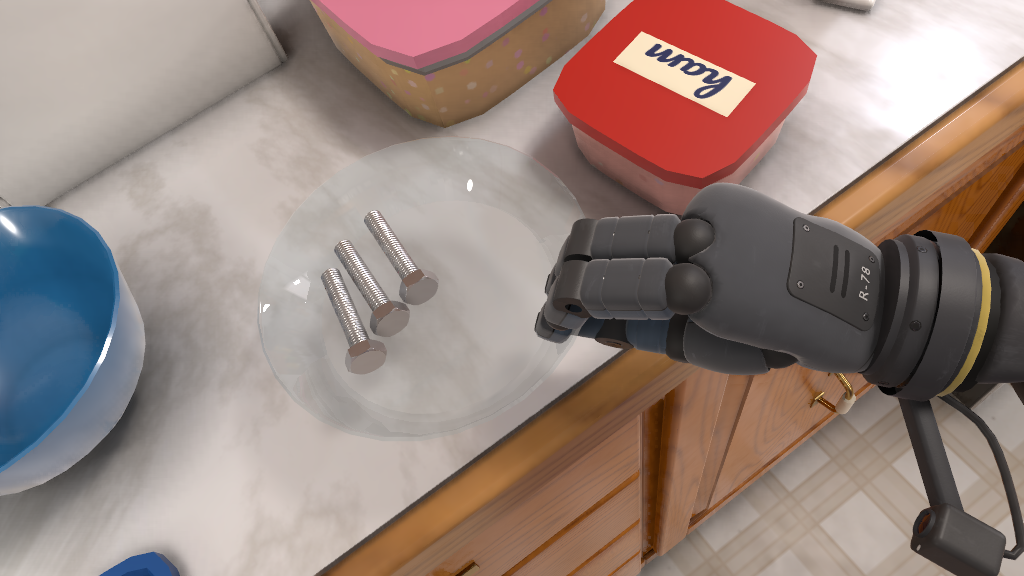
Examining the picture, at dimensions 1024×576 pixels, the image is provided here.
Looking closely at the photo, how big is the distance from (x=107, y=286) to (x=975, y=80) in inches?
19.31

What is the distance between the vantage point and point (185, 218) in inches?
18.31

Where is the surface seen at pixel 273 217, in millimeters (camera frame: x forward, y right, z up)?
(455, -142, 42)

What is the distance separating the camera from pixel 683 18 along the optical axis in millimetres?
415

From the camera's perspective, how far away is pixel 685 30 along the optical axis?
1.347ft

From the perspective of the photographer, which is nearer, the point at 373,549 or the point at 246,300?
the point at 373,549

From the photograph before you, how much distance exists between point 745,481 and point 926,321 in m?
0.90

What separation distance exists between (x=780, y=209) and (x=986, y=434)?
4.52 inches

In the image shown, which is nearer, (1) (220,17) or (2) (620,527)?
(1) (220,17)

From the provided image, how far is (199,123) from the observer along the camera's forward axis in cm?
50.2

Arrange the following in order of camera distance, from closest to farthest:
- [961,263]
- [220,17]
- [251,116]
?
[961,263]
[220,17]
[251,116]

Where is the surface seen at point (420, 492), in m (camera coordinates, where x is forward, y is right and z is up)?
(0.363, -0.044, -0.097)

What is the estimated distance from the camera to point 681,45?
0.41 metres

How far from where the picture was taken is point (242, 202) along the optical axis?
1.523 feet

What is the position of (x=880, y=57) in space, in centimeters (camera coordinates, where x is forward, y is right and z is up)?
(44.4, 21.5, 13.4)

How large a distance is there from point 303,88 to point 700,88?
26.1 centimetres

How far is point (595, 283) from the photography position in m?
0.28

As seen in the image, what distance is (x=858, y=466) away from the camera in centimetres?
120.8

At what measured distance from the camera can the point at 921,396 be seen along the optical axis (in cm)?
28.5

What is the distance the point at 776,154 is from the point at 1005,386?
1.06m

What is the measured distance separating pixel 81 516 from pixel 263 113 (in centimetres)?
26.1

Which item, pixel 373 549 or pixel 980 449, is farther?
pixel 980 449

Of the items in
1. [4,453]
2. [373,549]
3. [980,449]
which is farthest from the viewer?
[980,449]
